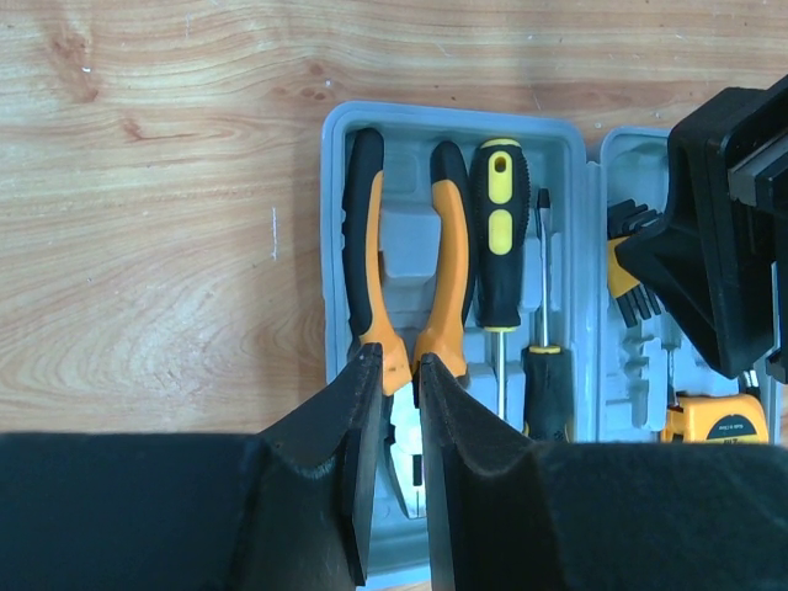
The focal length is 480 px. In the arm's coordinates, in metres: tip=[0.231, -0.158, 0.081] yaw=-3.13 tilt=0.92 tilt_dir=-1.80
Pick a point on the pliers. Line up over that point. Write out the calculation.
Pliers: pixel (371, 325)
Going straight down, the gripper lands at: (366, 346)
Gap right in the picture ≈ 0.002 m
Gap up in the picture ≈ 0.008 m
Picture right, in the arm's axes = (cos(yaw), sin(yaw)) = (cos(-3.13), sin(-3.13)) = (-1.000, -0.012)
Picture up, in the arm's axes = (-sin(yaw), cos(yaw)) = (0.012, -1.000)
Move = gap right · picture right + gap up · picture up = 0.002 · (-1.000, -0.012) + 0.008 · (0.012, -1.000) = (-0.002, -0.008) m
Target = tip + move = (0.231, -0.158) + (-0.002, -0.008) = (0.229, -0.166) m
Length of the move = √((-0.002)² + (-0.008)²) = 0.008 m
Lined up already (within 0.02 m)? 0.008 < 0.02, so yes
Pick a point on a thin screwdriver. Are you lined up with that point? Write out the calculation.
Thin screwdriver: pixel (548, 362)
Going straight down, the gripper lands at: (366, 346)
Gap right in the picture ≈ 0.085 m
Gap up in the picture ≈ -0.008 m
Picture right, in the arm's axes = (cos(yaw), sin(yaw)) = (cos(-3.13), sin(-3.13)) = (-1.000, -0.012)
Picture up, in the arm's axes = (-sin(yaw), cos(yaw)) = (0.012, -1.000)
Move = gap right · picture right + gap up · picture up = 0.085 · (-1.000, -0.012) + (-0.008) · (0.012, -1.000) = (-0.085, 0.007) m
Target = tip + move = (0.231, -0.158) + (-0.085, 0.007) = (0.146, -0.151) m
Length of the move = √((-0.085)² + 0.007²) = 0.085 m
Lined up (within 0.02 m)? 0.085 ≥ 0.02, so no
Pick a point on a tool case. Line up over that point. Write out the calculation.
Tool case: pixel (619, 362)
Going straight down, the gripper lands at: (366, 346)
Gap right in the picture ≈ 0.139 m
Gap up in the picture ≈ -0.012 m
Picture right, in the arm's axes = (cos(yaw), sin(yaw)) = (cos(-3.13), sin(-3.13)) = (-1.000, -0.012)
Picture up, in the arm's axes = (-sin(yaw), cos(yaw)) = (0.012, -1.000)
Move = gap right · picture right + gap up · picture up = 0.139 · (-1.000, -0.012) + (-0.012) · (0.012, -1.000) = (-0.139, 0.010) m
Target = tip + move = (0.231, -0.158) + (-0.139, 0.010) = (0.092, -0.148) m
Length of the move = √((-0.139)² + 0.010²) = 0.139 m
Lined up already (within 0.02 m)? 0.139 ≥ 0.02, so no
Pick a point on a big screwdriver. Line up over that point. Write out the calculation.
Big screwdriver: pixel (499, 169)
Going straight down, the gripper lands at: (366, 346)
Gap right in the picture ≈ 0.056 m
Gap up in the picture ≈ 0.076 m
Picture right, in the arm's axes = (cos(yaw), sin(yaw)) = (cos(-3.13), sin(-3.13)) = (-1.000, -0.012)
Picture up, in the arm's axes = (-sin(yaw), cos(yaw)) = (0.012, -1.000)
Move = gap right · picture right + gap up · picture up = 0.056 · (-1.000, -0.012) + 0.076 · (0.012, -1.000) = (-0.055, -0.077) m
Target = tip + move = (0.231, -0.158) + (-0.055, -0.077) = (0.176, -0.235) m
Length of the move = √((-0.055)² + (-0.077)²) = 0.095 m
Lined up already (within 0.02 m)? 0.095 ≥ 0.02, so no
